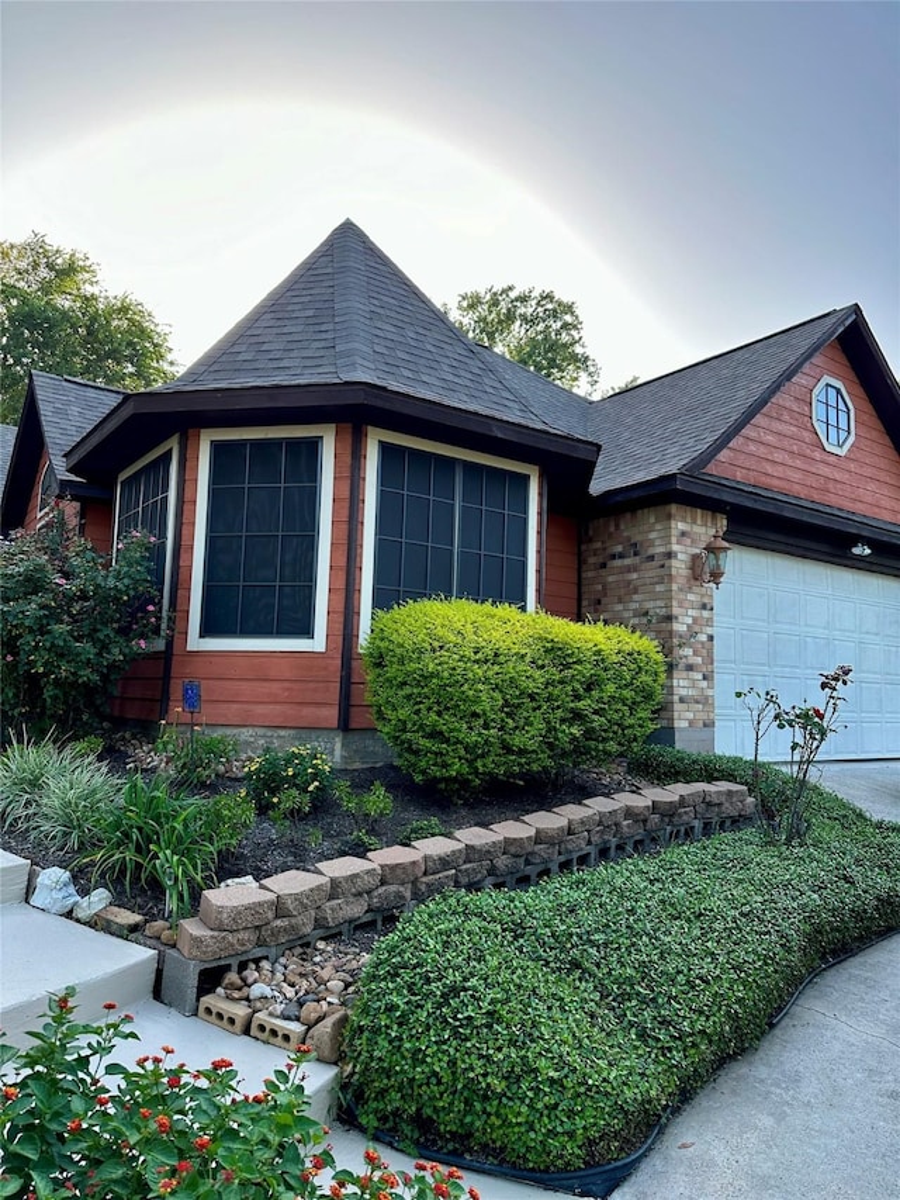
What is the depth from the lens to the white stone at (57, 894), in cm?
328.1
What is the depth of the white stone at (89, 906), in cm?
316.4
